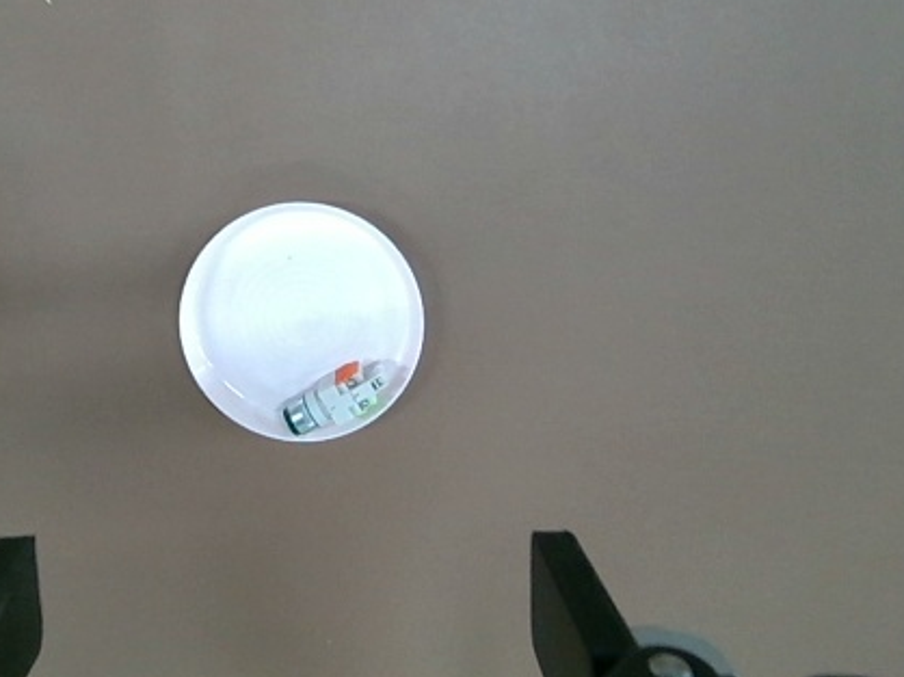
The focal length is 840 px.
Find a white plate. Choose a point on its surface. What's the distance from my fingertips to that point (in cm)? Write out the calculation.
Where the fingertips would meet: pixel (285, 550), depth: about 16.4 cm
White plate: pixel (303, 319), depth: about 64.0 cm
Ahead = object depth - fingertip depth = 64.0 - 16.4 = 47.6 cm
Right of the fingertips: about -1.7 cm
Down from the fingertips: about -0.4 cm
Straight-line distance = sqrt(ahead^2 + right^2 + down^2) = sqrt(47.6^2 + (-1.7)^2 + (-0.4)^2) = 47.6 cm
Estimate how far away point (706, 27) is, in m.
0.60
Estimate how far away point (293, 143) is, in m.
0.62
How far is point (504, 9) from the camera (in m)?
0.60
